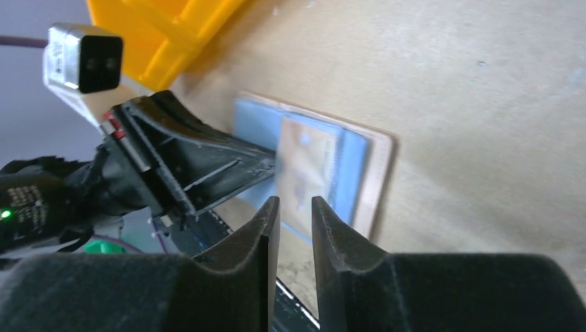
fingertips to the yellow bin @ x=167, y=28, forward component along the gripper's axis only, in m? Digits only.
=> 0.166
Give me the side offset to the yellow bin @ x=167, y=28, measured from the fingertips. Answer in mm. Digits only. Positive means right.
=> -108
